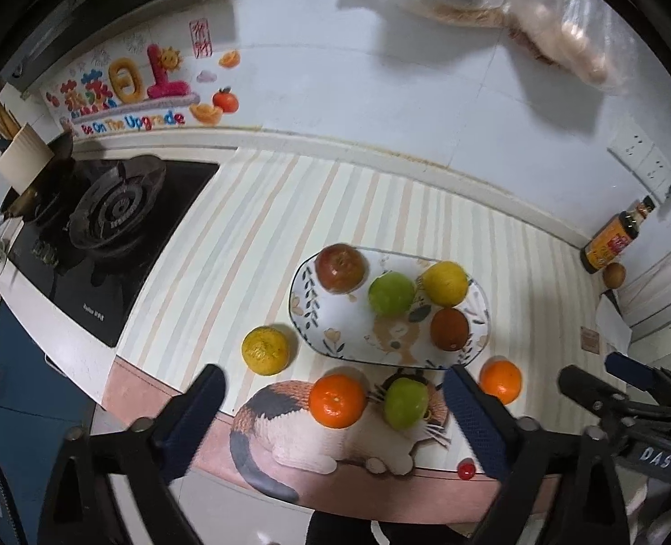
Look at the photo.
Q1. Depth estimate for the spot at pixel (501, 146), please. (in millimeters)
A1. Estimated at 384 millimeters.

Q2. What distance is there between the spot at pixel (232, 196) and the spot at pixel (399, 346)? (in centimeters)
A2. Straight line: 37.5 centimeters.

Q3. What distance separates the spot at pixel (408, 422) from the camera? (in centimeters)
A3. It's about 26.8 centimeters away.

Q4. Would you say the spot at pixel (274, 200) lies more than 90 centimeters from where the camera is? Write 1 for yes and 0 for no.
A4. 0

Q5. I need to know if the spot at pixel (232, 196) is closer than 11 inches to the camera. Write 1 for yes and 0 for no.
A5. 0

